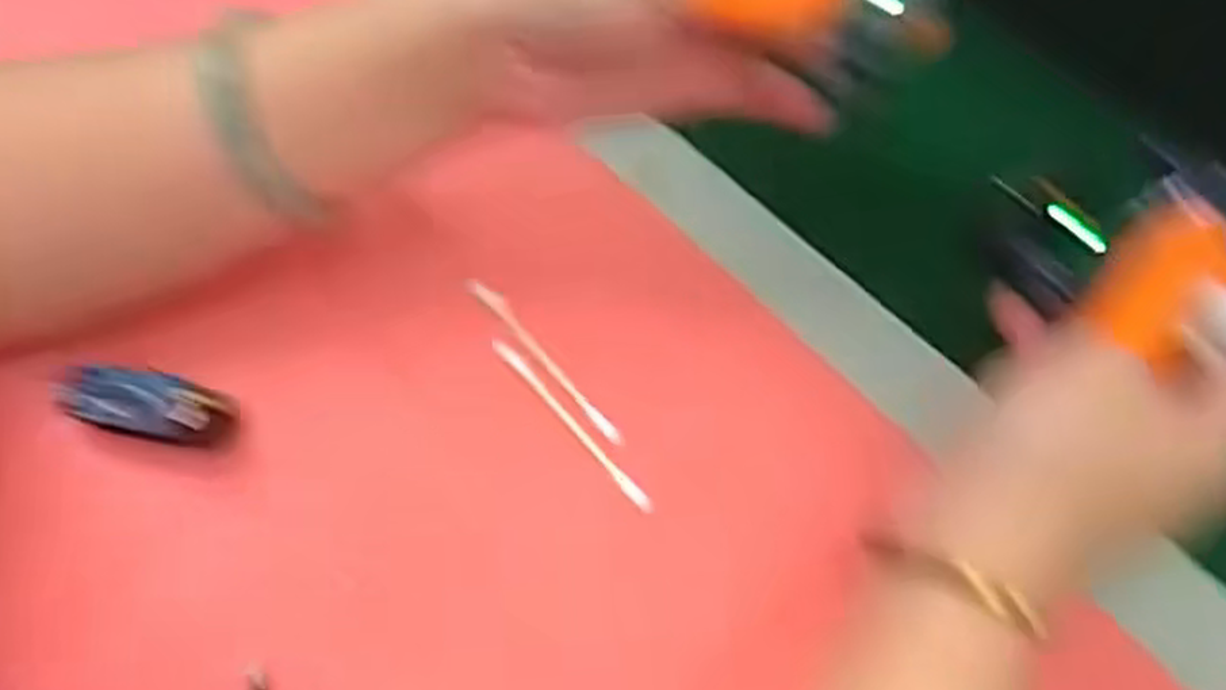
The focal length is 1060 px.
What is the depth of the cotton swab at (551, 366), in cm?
35.3
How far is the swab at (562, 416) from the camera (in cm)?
34.4
